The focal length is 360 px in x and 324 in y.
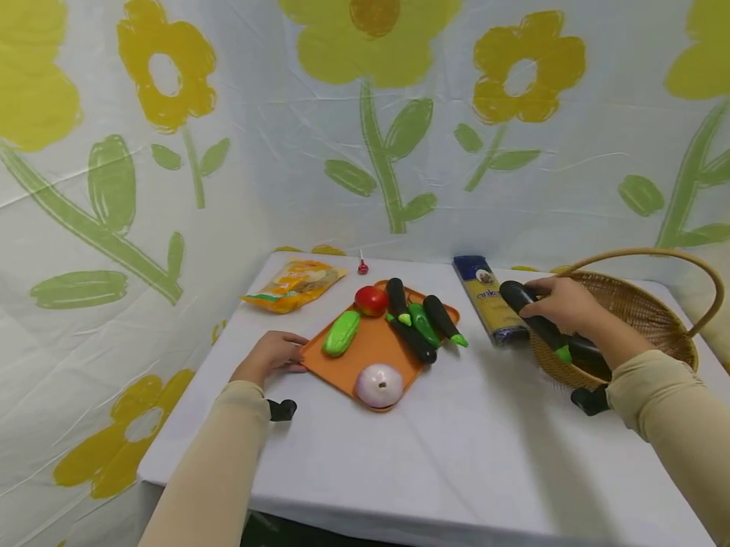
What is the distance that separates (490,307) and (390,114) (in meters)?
0.475

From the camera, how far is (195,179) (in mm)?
678

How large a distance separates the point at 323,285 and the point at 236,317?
7.86 inches

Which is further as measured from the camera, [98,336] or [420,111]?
[420,111]

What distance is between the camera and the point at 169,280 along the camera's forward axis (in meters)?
0.673

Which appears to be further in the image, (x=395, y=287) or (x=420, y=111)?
(x=395, y=287)

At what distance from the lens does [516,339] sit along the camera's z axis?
2.272ft

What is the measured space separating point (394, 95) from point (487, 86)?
6.33 inches

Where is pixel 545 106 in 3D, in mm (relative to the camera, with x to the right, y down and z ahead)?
(324, -332, 618)

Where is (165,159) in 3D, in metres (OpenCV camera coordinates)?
(-0.324, -0.206, 0.605)

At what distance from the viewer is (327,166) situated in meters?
0.747

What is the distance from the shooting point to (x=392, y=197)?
0.789 m

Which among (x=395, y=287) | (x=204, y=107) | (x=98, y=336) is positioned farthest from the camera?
(x=395, y=287)

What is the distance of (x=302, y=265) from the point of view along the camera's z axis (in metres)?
0.872

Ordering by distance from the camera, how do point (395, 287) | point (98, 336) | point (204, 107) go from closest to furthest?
point (98, 336) → point (204, 107) → point (395, 287)

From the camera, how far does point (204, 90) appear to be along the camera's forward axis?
0.632m

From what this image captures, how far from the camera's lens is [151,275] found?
0.629 m

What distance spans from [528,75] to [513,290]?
404mm

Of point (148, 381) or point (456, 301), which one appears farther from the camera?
point (456, 301)

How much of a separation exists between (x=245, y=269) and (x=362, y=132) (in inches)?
18.10

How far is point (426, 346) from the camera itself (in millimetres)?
651

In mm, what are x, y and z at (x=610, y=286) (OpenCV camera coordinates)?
(492, 29, 683)

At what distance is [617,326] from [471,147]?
0.455m
